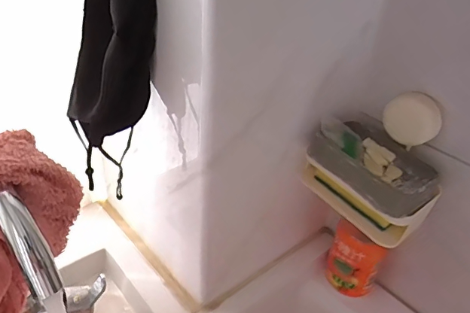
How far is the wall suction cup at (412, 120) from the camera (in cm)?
45.5
